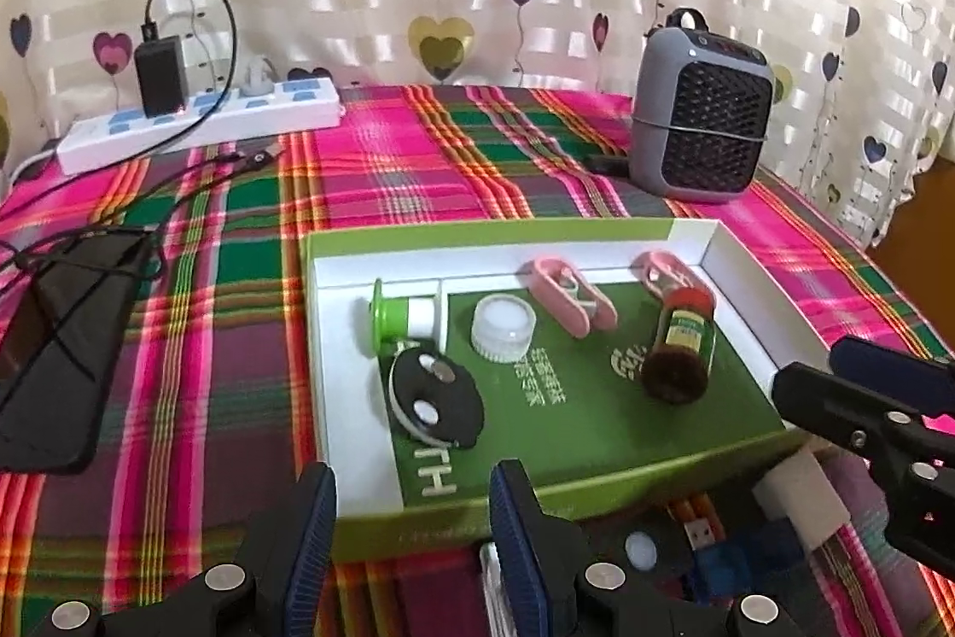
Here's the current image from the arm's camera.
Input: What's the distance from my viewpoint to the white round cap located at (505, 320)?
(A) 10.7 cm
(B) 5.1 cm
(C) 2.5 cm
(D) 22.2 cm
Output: D
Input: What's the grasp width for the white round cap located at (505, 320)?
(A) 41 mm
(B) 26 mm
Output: B
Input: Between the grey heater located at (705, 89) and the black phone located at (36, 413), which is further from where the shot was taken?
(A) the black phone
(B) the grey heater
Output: B
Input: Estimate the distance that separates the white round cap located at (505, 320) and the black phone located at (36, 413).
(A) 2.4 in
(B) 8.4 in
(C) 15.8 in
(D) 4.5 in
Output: B
